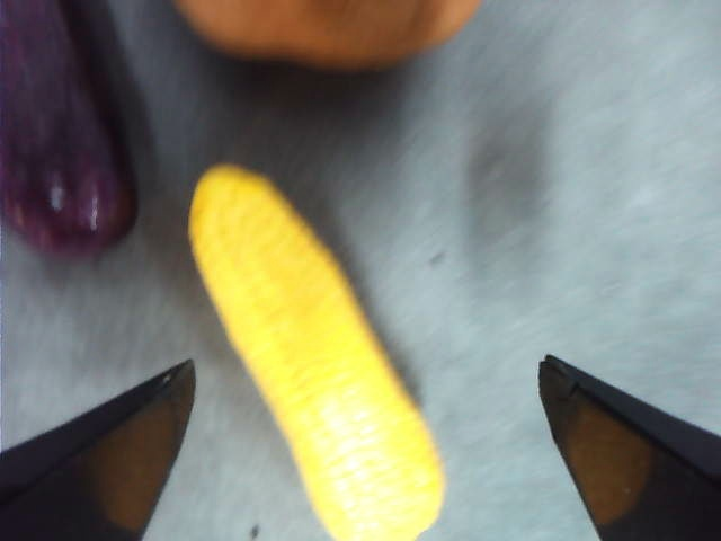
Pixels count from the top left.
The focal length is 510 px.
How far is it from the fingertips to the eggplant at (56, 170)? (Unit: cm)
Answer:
9.5
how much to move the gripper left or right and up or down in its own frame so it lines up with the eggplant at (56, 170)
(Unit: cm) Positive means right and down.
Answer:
-7.9, -5.0
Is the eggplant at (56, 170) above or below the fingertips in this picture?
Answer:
above
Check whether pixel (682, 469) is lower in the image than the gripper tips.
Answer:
yes
